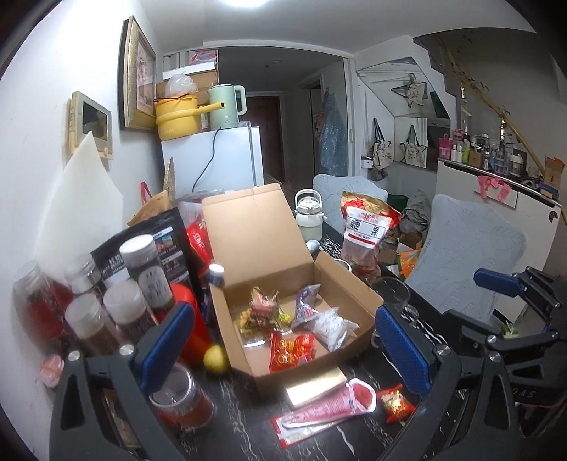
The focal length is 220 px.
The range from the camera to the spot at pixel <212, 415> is 26.6 centimetres.
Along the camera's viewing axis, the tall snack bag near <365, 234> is 52.8 centimetres out.
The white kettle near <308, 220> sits 75.2 centimetres from the camera.
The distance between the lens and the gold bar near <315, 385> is 29.4 centimetres.
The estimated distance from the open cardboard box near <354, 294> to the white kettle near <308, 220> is 39.2 centimetres.
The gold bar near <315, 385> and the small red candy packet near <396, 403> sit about 14.2 centimetres from each other.
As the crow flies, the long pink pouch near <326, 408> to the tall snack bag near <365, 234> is 41.0 centimetres.
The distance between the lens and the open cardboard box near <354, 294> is 40.6 centimetres.
